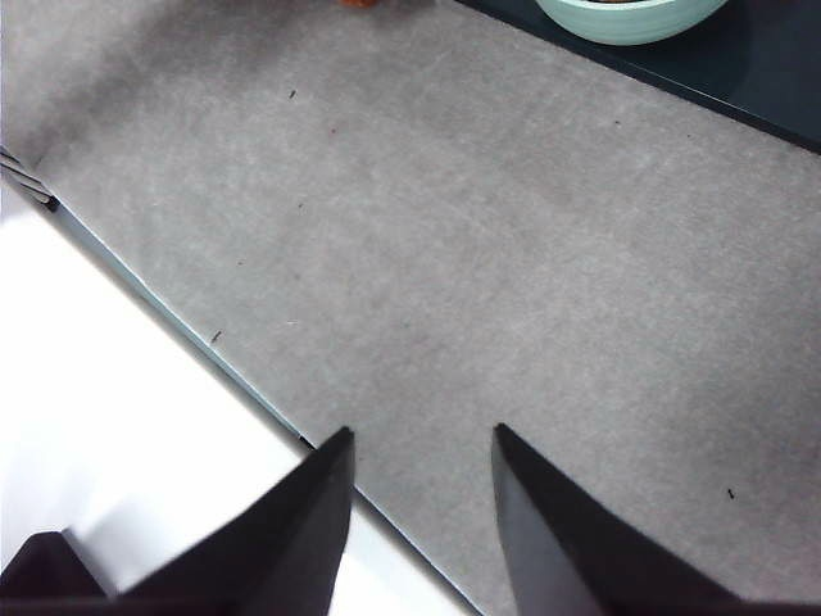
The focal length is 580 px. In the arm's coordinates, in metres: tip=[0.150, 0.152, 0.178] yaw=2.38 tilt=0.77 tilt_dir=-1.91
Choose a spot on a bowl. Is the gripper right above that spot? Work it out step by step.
Bowl: pixel (629, 21)
Going straight down, the gripper lands at: (546, 473)
Offset right in the picture ~ 0.055 m
Offset up in the picture ~ 0.183 m
Picture right, in the arm's axes = (cos(yaw), sin(yaw)) = (cos(2.38), sin(2.38)) = (-0.724, 0.690)
Picture up, in the arm's axes = (-sin(yaw), cos(yaw)) = (-0.690, -0.724)
Move = offset right * picture right + offset up * picture up = 0.055 * (-0.724, 0.690) + 0.183 * (-0.690, -0.724) = (-0.166, -0.095) m
Target = tip + move = (0.150, 0.152) + (-0.166, -0.095) = (-0.016, 0.057) m
Distance to move = sqrt((-0.166)**2 + (-0.095)**2) = 0.191 m
Lined up (within 0.02 m)? 0.191 >= 0.02, so no
